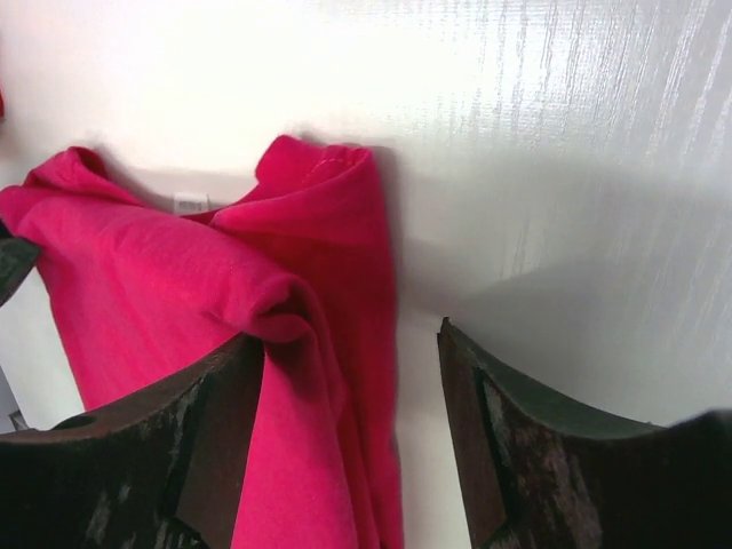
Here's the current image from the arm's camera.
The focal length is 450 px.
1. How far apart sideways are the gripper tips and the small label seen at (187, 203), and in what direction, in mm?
Something like 77 millimeters left.
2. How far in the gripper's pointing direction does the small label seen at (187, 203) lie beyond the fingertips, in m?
Around 0.077 meters forward.
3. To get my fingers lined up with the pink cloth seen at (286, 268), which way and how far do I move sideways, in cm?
My estimate is 2.0 centimeters left.
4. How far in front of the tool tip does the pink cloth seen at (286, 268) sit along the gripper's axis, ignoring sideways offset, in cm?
1.3 centimeters or so.
